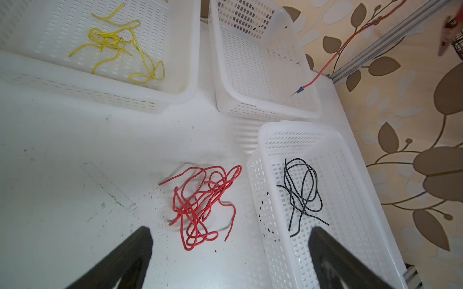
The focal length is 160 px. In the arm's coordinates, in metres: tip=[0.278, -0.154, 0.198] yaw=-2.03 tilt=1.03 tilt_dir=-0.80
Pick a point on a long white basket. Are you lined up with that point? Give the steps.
Long white basket: at (45, 26)
Going straight down, the gripper lands at: (167, 235)
Offset right in the picture ≈ -0.229 m
Offset up in the picture ≈ 0.272 m
Picture right, in the arm's axes = (cos(yaw), sin(yaw)) = (cos(-2.03), sin(-2.03)) = (-0.443, -0.896)
Picture up, in the arm's axes = (-sin(yaw), cos(yaw)) = (0.896, -0.443)
Move = offset right × picture right + offset up × picture up = -0.229 × (-0.443, -0.896) + 0.272 × (0.896, -0.443) = (0.345, 0.085) m
Goal = tip + move = (0.278, -0.154) + (0.345, 0.085) = (0.623, -0.069) m
Distance to move = √(0.345² + 0.085²) = 0.355 m
Lined up (within 0.02 m)? 0.355 ≥ 0.02, so no
